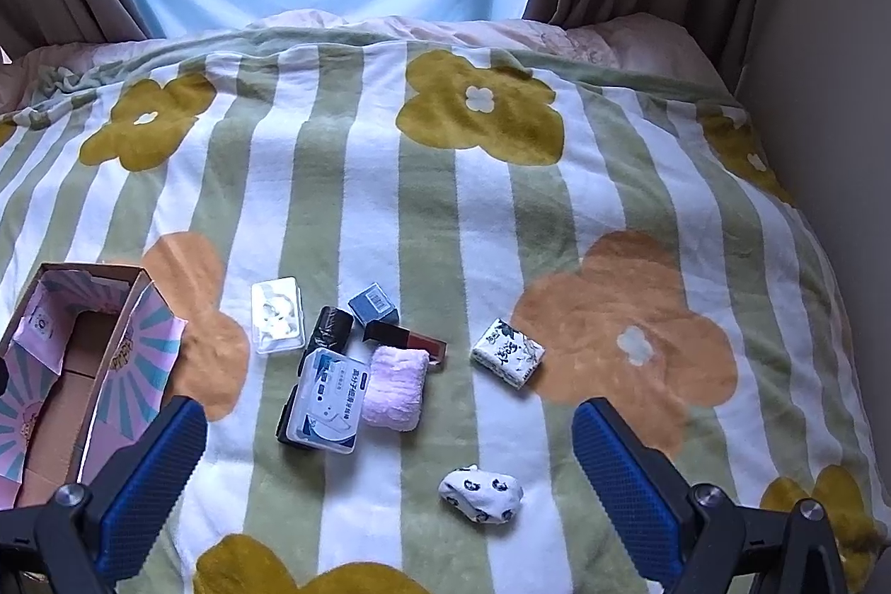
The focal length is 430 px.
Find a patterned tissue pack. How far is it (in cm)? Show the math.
Position in the image: (507, 351)
Endpoints: (493, 374), (522, 332)
Apparent size = sqrt((522 - 493)^2 + (374 - 332)^2) = 51 px
True size: about 5.2 cm
Distance = focal length * true size / apparent size = 430 * 5.2 / 51 = 43.8 cm
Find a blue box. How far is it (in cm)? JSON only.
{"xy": [371, 304], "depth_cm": 44.4}
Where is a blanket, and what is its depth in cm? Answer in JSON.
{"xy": [357, 190], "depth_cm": 53.5}
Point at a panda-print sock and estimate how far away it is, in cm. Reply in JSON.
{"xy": [483, 493], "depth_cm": 32.0}
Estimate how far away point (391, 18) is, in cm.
74.2
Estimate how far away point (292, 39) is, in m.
0.692
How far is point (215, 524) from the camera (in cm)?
33.3
